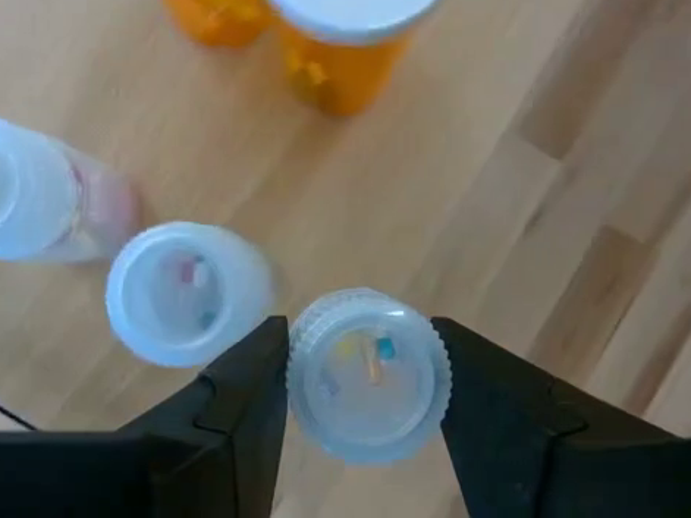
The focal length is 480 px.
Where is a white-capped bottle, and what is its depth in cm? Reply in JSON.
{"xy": [3, 195], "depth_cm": 10.5}
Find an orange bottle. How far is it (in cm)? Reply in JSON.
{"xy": [345, 27], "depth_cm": 10.1}
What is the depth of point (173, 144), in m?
0.165
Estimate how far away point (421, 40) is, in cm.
17.0
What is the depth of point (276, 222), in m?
0.166
